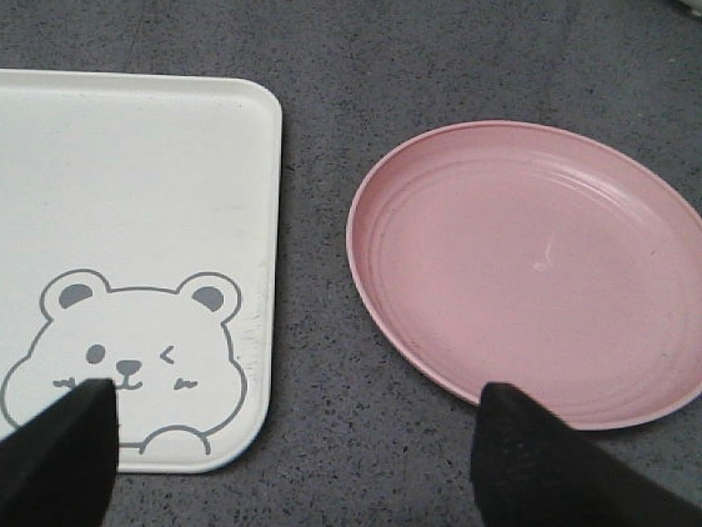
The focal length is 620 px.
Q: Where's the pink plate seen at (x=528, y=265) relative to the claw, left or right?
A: right
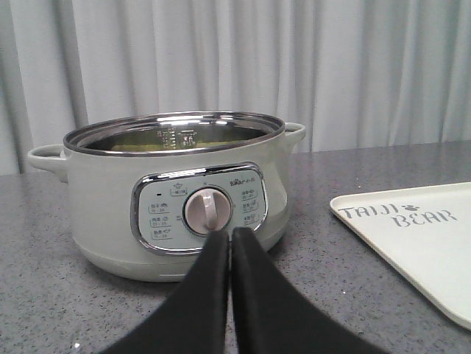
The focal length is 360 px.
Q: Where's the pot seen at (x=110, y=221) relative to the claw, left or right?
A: left
